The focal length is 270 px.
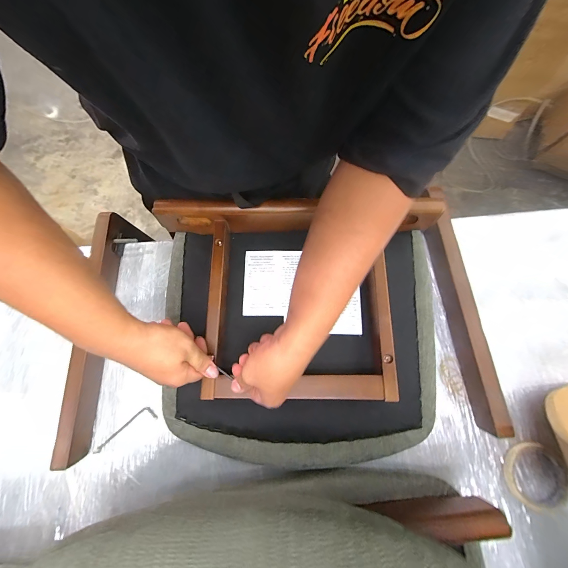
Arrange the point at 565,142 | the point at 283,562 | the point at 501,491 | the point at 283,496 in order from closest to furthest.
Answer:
1. the point at 283,562
2. the point at 283,496
3. the point at 501,491
4. the point at 565,142

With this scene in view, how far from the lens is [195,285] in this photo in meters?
0.463

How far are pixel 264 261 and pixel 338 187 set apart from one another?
0.771 feet

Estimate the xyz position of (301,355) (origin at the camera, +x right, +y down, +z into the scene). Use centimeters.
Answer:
(2.0, 8.2, 30.6)

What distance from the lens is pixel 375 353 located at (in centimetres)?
42.3

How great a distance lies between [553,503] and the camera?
42.9cm

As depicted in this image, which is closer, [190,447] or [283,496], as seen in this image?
[283,496]

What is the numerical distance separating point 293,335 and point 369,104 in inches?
9.18

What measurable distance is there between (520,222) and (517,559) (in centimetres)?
99.7

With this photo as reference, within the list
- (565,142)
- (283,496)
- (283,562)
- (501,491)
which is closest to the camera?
(283,562)

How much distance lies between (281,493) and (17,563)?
41.1cm

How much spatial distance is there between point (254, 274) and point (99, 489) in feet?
1.443

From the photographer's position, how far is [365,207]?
0.275 m

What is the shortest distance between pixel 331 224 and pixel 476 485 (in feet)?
1.588

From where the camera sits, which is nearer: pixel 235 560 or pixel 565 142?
pixel 235 560

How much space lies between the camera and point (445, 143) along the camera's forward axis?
0.811 feet

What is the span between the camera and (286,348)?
0.304 meters

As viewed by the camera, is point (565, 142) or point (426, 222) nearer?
point (426, 222)

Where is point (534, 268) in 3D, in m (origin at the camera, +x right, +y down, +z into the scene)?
(0.750, -0.045, 0.816)

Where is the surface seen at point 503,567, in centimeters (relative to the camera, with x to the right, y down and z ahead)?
(34.0, 43.9, 41.8)

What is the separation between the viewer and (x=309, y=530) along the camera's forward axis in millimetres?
222

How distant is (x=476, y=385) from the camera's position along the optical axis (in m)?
0.444

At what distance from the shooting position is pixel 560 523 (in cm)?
46.1
